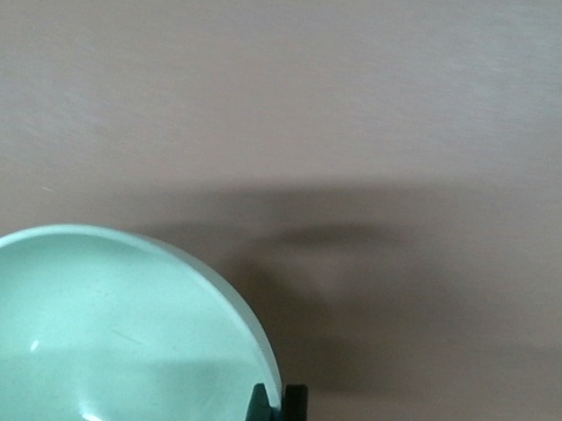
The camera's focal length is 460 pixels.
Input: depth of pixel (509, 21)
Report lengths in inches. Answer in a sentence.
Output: It's about 7.3 in away.
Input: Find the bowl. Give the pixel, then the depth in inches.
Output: (83, 356), 7.4 in
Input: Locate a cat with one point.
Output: I don't see a cat.
